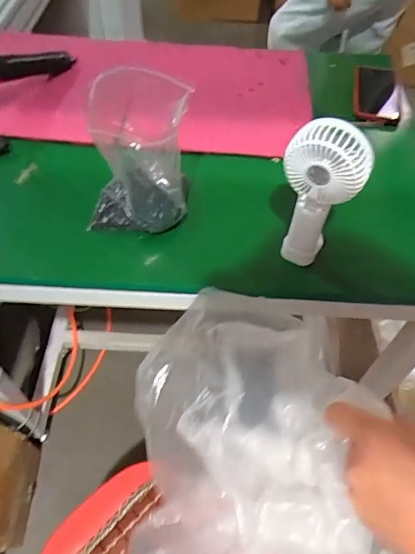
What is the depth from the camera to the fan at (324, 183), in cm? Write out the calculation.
Edge pixels: (363, 133), (280, 254)
Actual size across the line of sight: about 17.1 cm
Size in the image = sqrt((363 - 280)^2 + (254 - 133)^2) = 147 px
Focal length: about 440 px
Distance = focal length * actual size / size in the image = 440 * 17.1 / 147 = 51.2 cm
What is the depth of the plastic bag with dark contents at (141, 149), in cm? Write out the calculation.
Edge pixels: (140, 67), (131, 229)
Actual size across the line of sight: about 19.8 cm
Size in the image = sqrt((140 - 131)^2 + (229 - 67)^2) = 162 px
Distance = focal length * actual size / size in the image = 440 * 19.8 / 162 = 53.8 cm
